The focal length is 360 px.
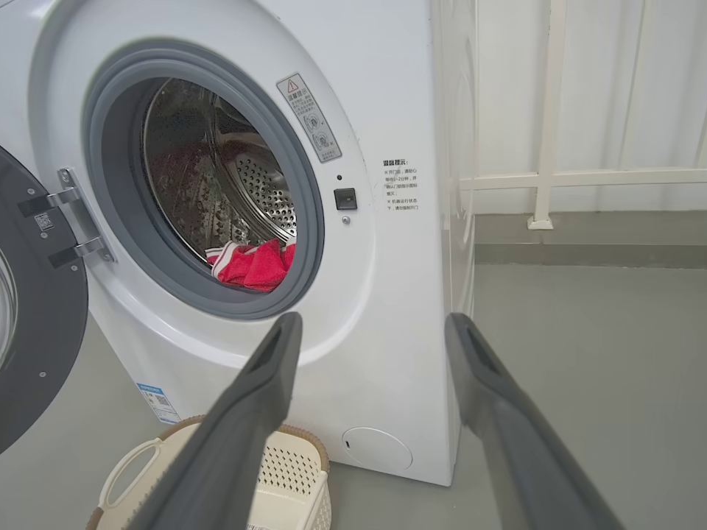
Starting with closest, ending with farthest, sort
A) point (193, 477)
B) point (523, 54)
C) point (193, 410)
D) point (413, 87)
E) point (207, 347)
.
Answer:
point (193, 477)
point (413, 87)
point (207, 347)
point (193, 410)
point (523, 54)

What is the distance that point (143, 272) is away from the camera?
522mm

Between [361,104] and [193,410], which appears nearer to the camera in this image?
[361,104]

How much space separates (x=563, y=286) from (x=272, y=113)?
0.913 m

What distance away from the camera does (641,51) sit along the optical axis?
2.605ft

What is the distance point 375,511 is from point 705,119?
44.78 inches

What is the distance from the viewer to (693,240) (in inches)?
35.13

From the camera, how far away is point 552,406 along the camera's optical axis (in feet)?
2.056

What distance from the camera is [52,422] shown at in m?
0.784

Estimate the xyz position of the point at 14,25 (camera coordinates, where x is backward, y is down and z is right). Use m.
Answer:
(-0.366, -0.256, -0.361)

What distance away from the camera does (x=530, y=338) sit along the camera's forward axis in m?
0.789

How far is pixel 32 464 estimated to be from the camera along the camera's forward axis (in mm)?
686

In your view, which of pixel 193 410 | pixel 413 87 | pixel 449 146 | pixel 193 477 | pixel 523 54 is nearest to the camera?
pixel 193 477

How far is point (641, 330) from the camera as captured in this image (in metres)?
0.763

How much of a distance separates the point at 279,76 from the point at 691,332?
0.945 metres

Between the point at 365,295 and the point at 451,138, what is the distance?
17.7cm

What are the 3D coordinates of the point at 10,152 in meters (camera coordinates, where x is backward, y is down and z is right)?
(-0.458, -0.146, -0.445)

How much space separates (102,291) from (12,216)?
162 millimetres

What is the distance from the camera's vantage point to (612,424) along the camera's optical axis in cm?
57.6

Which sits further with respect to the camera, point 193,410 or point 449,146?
point 193,410

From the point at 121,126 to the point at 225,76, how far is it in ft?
0.634

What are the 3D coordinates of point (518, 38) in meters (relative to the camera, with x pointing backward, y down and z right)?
(-0.849, -0.550, 0.400)

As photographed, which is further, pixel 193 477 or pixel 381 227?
pixel 381 227
